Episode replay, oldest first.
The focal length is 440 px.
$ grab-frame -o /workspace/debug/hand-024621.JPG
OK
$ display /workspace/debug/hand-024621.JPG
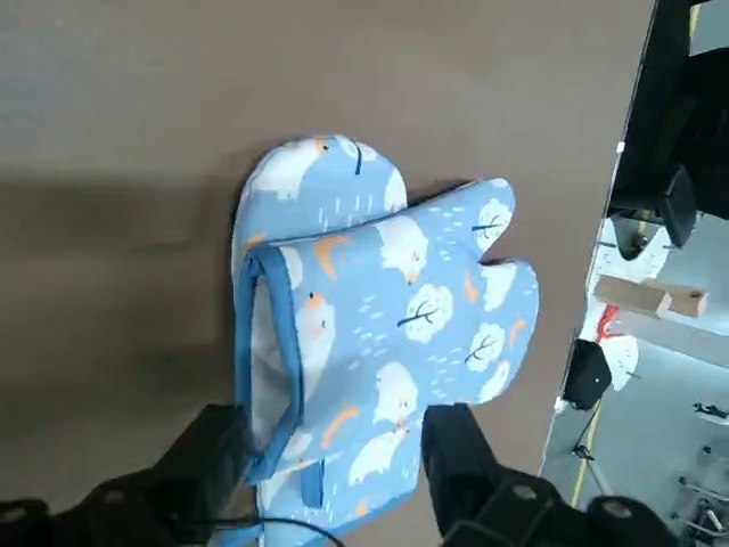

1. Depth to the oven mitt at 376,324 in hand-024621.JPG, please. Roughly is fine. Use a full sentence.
Looking through the camera, the oven mitt at 376,324 in hand-024621.JPG is about 24 centimetres away.
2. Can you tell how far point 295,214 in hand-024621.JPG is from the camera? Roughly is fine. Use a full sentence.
Along the camera's viewing axis, point 295,214 in hand-024621.JPG is 22 centimetres out.
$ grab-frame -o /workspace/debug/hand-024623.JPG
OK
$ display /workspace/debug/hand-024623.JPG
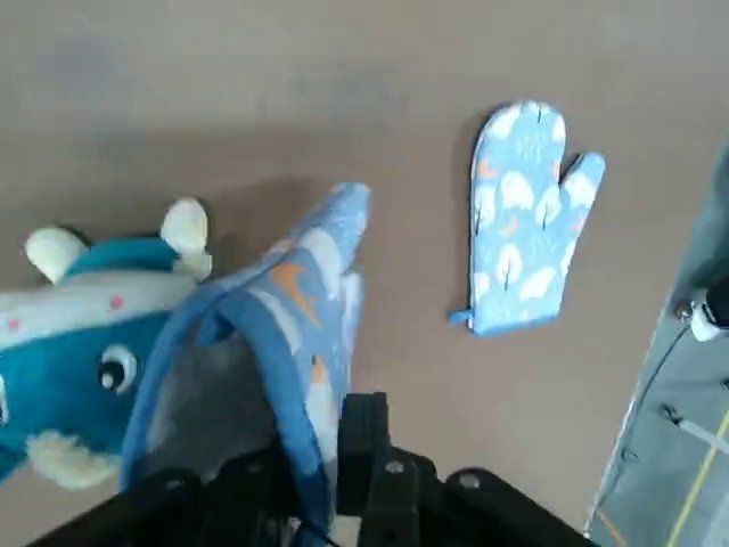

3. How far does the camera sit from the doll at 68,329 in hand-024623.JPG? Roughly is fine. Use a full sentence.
From the lens, the doll at 68,329 in hand-024623.JPG is about 22 centimetres away.
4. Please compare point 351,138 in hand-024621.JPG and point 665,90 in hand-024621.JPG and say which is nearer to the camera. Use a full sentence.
Of point 351,138 in hand-024621.JPG and point 665,90 in hand-024621.JPG, the camera is closer to point 351,138 in hand-024621.JPG.
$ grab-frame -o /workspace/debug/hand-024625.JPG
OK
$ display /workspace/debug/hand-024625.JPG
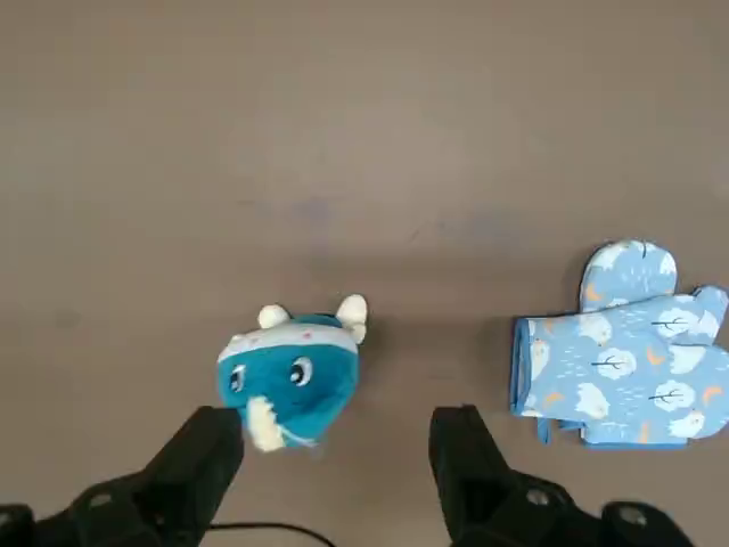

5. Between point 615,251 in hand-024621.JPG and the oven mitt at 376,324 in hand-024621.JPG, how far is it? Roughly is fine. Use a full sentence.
Measured point to point, the oven mitt at 376,324 in hand-024621.JPG and point 615,251 in hand-024621.JPG are 186 centimetres apart.
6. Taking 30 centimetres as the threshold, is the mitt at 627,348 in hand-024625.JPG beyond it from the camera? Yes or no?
Yes.
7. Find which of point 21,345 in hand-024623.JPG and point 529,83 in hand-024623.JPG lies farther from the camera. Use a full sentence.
Of point 21,345 in hand-024623.JPG and point 529,83 in hand-024623.JPG, the camera is farther from point 529,83 in hand-024623.JPG.
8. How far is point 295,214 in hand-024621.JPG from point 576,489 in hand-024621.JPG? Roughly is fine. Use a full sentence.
In the real scene, point 295,214 in hand-024621.JPG and point 576,489 in hand-024621.JPG are separated by 286 centimetres, point to point.
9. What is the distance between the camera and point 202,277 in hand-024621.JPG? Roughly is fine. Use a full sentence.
The camera is separated from point 202,277 in hand-024621.JPG by 22 centimetres.
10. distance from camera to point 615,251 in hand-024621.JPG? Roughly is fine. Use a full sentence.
The distance from the camera to point 615,251 in hand-024621.JPG is 180 centimetres.
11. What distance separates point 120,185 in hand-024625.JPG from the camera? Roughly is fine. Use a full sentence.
Point 120,185 in hand-024625.JPG lies at roughly 54 centimetres from the camera.
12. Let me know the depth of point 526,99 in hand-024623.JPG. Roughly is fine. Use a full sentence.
By my estimate, point 526,99 in hand-024623.JPG is 45 centimetres from the camera.
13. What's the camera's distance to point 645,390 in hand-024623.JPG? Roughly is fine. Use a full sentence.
The picture puts point 645,390 in hand-024623.JPG at a depth of 213 centimetres.
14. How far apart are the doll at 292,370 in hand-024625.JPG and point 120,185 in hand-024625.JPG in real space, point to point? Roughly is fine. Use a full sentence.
The estimated distance from point 120,185 in hand-024625.JPG to the doll at 292,370 in hand-024625.JPG is 35 centimetres.
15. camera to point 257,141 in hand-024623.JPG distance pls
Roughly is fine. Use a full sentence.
From where the picture was taken, point 257,141 in hand-024623.JPG is about 38 centimetres away.
